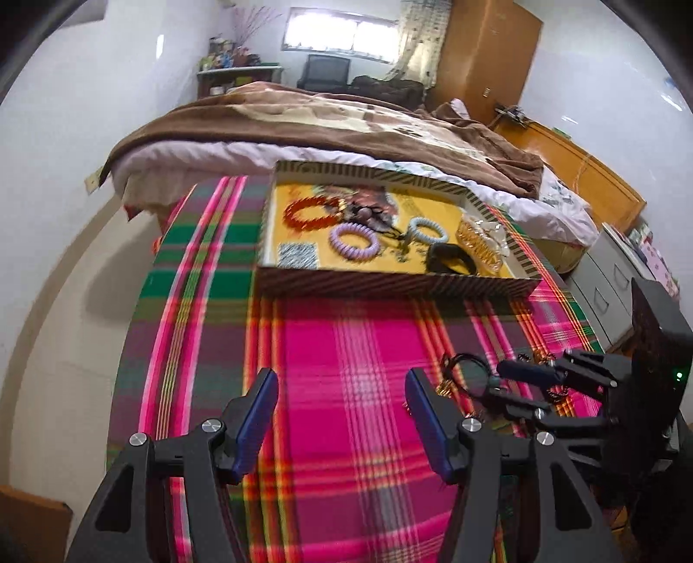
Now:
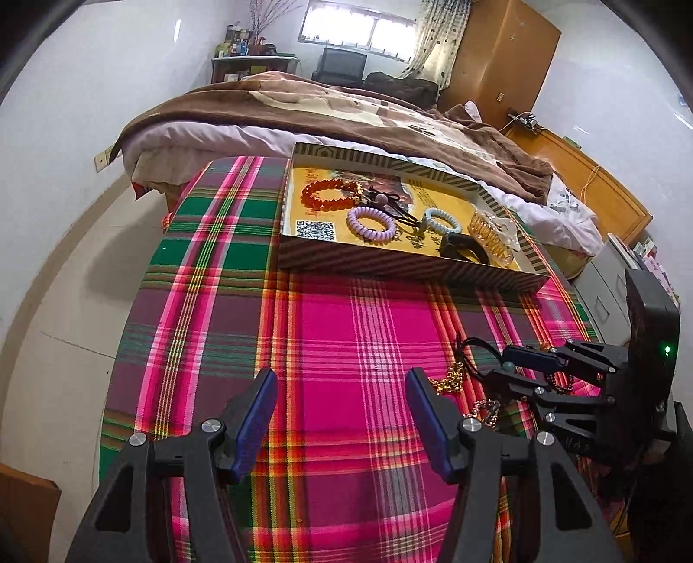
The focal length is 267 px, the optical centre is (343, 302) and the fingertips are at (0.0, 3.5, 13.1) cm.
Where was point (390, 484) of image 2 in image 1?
[377, 503]
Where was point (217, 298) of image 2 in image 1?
[204, 329]
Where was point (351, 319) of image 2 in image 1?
[335, 343]
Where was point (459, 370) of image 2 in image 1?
[446, 389]
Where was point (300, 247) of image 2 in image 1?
[282, 274]
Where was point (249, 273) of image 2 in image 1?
[234, 302]
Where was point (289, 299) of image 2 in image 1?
[272, 326]
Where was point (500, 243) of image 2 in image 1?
[488, 249]
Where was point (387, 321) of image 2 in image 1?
[372, 342]
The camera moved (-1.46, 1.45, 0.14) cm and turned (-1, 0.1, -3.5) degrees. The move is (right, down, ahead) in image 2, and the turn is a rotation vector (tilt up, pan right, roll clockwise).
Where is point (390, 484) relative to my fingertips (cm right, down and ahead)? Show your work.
Match in image 1: (377, 503)
Lens distortion: too large to triangulate
Depth by eye: about 13.1 cm
Right of the camera: about 2.8 cm
Down from the camera: about 10.8 cm
From the fingertips = (right, down, depth) - fingertips = (2.8, 10.8, 13.1) - (0.0, 3.5, 13.1) = (2.8, 7.3, 0.0) cm
Between the fingers? no
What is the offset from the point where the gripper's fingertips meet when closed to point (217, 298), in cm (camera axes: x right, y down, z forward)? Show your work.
Match in image 1: (204, 329)
Lens distortion: too large to triangulate
Depth by eye: about 18.6 cm
Right of the camera: about -9.6 cm
Down from the camera: about -0.3 cm
From the fingertips = (right, down, depth) - fingertips = (-9.6, -0.3, 18.6) - (0.0, 3.5, 13.1) = (-9.6, -3.8, 5.5) cm
Between the fingers? no
